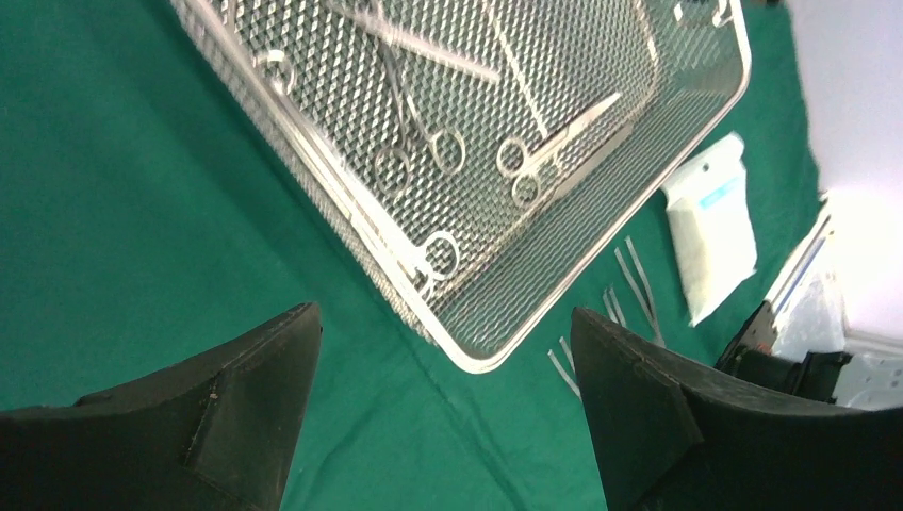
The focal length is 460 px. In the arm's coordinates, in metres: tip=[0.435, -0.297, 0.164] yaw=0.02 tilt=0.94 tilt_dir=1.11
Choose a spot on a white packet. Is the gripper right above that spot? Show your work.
White packet: at (704, 188)
Going straight down, the gripper lands at: (316, 274)
Error right in the picture ~ 0.345 m
Error up in the picture ~ 0.061 m
Picture right, in the arm's axes = (cos(yaw), sin(yaw)) = (cos(0.02), sin(0.02)) = (1.000, 0.020)
Picture up, in the arm's axes = (-sin(yaw), cos(yaw)) = (-0.020, 1.000)
Move = error right * picture right + error up * picture up = 0.345 * (1.000, 0.020) + 0.061 * (-0.020, 1.000) = (0.344, 0.068) m
Target = tip + move = (0.435, -0.297) + (0.344, 0.068) = (0.779, -0.229) m
Length of the move = sqrt(0.344**2 + 0.068**2) = 0.351 m
Lined up (within 0.02 m)? 0.351 >= 0.02, so no
